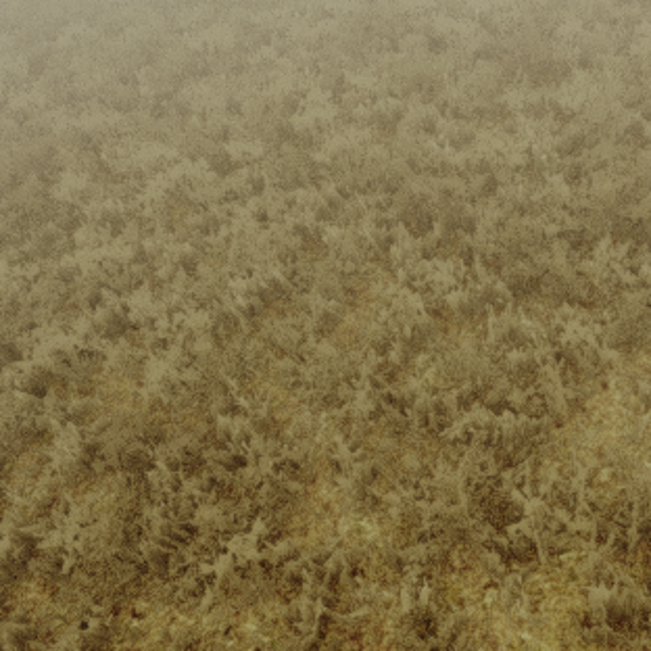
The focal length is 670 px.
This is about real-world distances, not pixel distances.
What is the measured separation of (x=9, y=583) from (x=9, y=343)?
2.08m

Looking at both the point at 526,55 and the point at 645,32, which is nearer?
the point at 645,32

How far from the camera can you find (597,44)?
7025mm

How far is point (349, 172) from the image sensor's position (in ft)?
21.8

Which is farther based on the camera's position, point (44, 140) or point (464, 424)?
point (44, 140)

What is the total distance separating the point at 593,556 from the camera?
3.91 m

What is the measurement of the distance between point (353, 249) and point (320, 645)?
2929 mm

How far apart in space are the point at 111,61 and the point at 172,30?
1.29 m

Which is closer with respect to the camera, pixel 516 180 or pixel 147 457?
pixel 147 457

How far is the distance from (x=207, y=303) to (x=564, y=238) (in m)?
3.23

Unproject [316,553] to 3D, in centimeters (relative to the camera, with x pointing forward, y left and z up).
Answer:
(455, 2, -135)

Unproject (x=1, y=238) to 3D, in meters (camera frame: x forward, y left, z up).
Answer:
(7.98, 3.56, 1.06)

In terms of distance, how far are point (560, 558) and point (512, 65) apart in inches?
207

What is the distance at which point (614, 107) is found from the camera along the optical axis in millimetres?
6292

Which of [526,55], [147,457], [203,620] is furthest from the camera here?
[526,55]

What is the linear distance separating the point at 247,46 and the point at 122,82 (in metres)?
1.84

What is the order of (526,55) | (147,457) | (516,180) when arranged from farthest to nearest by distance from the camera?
(526,55) → (516,180) → (147,457)

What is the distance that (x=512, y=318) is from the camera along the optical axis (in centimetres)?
541

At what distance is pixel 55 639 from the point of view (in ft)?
14.7

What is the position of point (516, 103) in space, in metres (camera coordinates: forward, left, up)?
(6.68, -2.05, 2.39)

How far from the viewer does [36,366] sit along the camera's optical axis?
5963 mm

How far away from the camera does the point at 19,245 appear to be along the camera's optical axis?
25.3 ft

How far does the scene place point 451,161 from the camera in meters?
6.34
